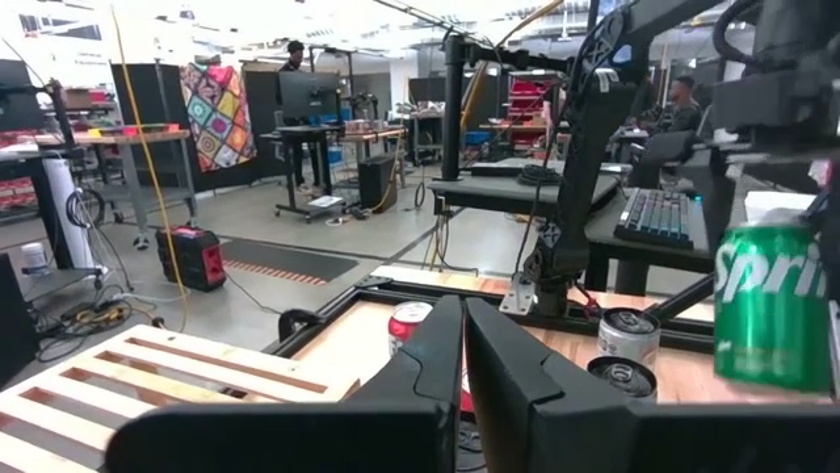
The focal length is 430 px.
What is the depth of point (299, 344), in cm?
68.0
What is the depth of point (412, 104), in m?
5.587
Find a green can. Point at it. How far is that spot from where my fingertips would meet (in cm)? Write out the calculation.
Where the fingertips would meet: at (463, 314), depth: about 11.0 cm
Green can: at (771, 302), depth: about 29.0 cm
Forward = object depth - fingertip depth = 29.0 - 11.0 = 18.0 cm
Right of the fingertips: about 23.0 cm
Down from the fingertips: about 2.4 cm
Straight-line distance = sqrt(forward^2 + right^2 + down^2) = sqrt(18.0^2 + 23.0^2 + 2.4^2) = 29.3 cm
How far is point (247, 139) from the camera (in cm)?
571.4
